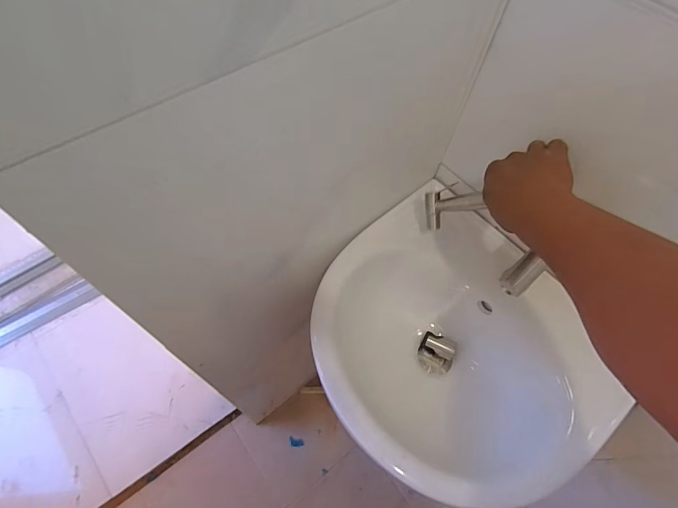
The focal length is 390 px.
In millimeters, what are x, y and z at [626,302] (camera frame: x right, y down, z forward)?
(201, 34, 269)

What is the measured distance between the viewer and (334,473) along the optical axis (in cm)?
116.6

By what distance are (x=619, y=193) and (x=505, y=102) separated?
0.689 ft

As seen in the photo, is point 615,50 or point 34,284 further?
point 34,284

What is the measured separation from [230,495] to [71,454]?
18.51 inches

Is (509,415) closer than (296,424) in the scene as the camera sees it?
Yes

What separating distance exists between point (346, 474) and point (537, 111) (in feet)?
3.601

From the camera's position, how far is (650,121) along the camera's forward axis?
0.473 metres

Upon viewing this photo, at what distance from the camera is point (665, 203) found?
18.34 inches

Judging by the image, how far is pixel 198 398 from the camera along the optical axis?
3.875 feet

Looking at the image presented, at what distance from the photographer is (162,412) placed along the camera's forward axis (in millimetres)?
1157

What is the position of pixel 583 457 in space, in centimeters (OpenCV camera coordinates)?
(28.9, 24.0, 45.6)

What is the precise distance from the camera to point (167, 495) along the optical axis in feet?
3.562

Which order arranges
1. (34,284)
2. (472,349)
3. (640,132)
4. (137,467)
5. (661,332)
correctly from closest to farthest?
(661,332) < (640,132) < (472,349) < (137,467) < (34,284)

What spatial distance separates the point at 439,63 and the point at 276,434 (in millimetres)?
1114

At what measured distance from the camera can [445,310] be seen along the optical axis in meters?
0.626

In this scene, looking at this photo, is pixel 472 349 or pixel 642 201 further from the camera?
pixel 472 349

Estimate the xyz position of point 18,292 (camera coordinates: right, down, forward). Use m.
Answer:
(-1.030, 0.125, 1.239)

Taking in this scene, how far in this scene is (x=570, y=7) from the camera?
51.2cm

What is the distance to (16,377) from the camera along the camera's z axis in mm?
1203

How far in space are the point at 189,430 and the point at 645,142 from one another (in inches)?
49.45

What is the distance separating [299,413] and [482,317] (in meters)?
0.804

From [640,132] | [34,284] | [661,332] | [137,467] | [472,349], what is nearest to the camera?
[661,332]
